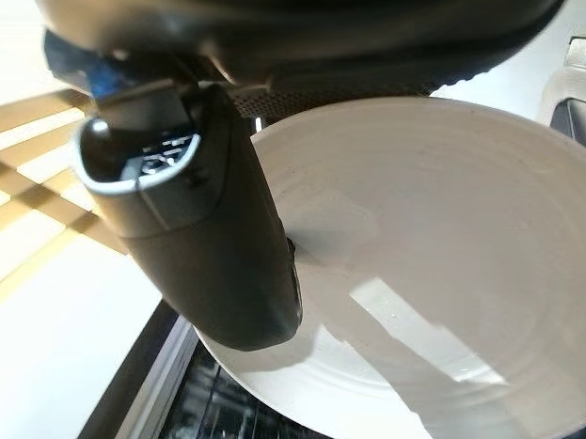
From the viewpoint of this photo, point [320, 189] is 0.119 m away.
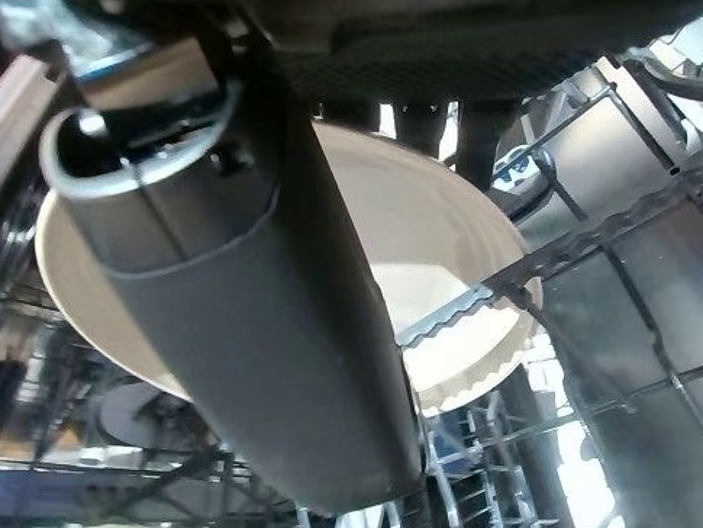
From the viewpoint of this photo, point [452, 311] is 0.152 m away.
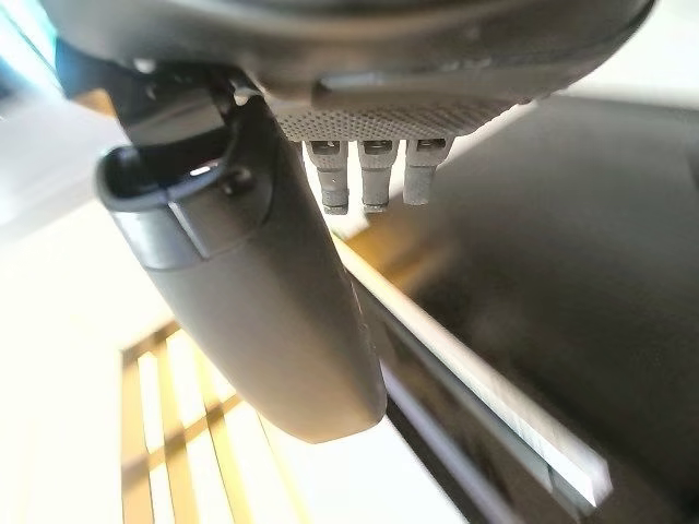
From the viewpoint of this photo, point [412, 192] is 0.158 m away.
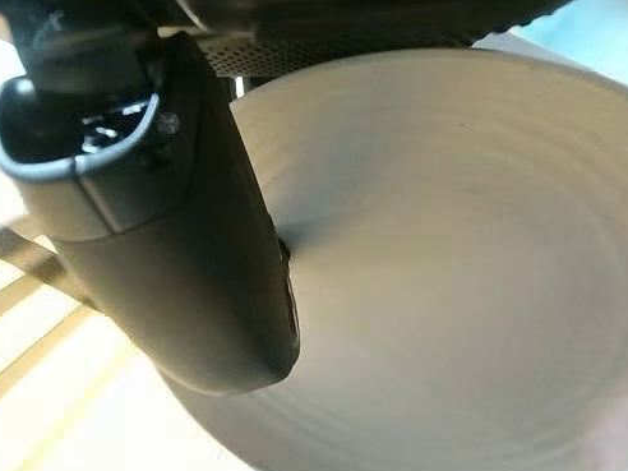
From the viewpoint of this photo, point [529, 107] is 0.095 m away.
